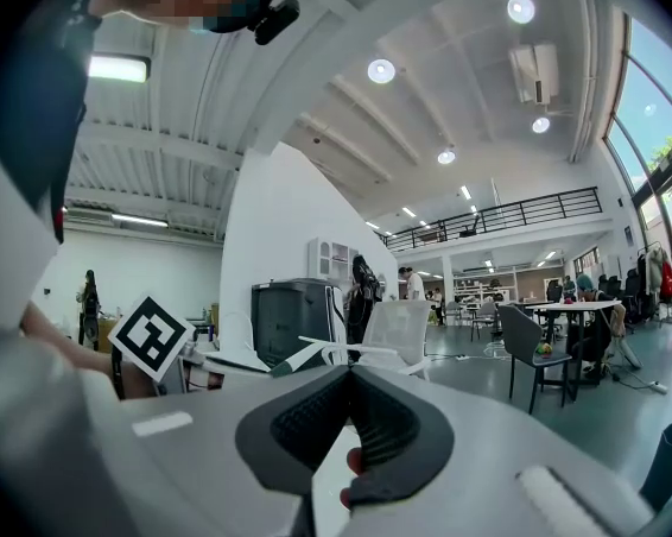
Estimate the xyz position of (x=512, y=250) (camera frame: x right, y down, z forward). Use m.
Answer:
(4.966, -0.602, 3.754)

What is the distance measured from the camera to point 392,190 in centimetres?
638.2

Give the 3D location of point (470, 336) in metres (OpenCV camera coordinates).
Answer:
(2.774, 1.400, 2.979)

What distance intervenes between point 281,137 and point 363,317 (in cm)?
219.0

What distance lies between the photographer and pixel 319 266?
2.74 metres

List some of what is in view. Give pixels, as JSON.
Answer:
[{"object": "squeegee blade", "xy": [349, 346]}]

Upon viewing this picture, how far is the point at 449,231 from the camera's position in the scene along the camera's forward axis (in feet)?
17.02

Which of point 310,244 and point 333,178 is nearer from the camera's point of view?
point 310,244

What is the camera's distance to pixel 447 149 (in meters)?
4.69

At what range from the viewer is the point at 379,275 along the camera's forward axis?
392.6 centimetres

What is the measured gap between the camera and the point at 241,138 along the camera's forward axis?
163.2 cm

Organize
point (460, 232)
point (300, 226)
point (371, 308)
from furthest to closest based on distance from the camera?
point (460, 232) → point (300, 226) → point (371, 308)

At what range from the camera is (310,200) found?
117.22 inches

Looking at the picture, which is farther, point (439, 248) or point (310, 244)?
point (439, 248)

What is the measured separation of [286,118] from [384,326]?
5.767 ft

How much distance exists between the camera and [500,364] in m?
1.50

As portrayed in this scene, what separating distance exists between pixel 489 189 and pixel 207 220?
27.103 ft

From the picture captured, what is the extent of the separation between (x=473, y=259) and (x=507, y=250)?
109.2 cm
